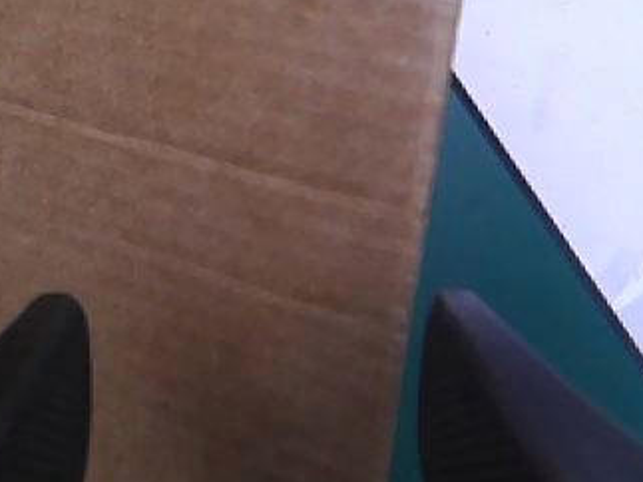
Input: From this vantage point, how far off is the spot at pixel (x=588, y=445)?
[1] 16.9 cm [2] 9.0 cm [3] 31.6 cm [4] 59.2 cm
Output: [2]
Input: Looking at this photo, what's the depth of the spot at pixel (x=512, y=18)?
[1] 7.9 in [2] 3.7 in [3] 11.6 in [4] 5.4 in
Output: [3]
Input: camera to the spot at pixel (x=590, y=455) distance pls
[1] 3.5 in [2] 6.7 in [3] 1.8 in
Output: [1]
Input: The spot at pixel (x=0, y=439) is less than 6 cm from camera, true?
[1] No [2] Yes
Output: [1]
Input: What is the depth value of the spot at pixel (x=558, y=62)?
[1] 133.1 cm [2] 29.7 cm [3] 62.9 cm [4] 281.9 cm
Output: [2]
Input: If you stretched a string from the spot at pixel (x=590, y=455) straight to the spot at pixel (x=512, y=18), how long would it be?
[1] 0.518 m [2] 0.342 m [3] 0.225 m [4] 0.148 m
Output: [3]
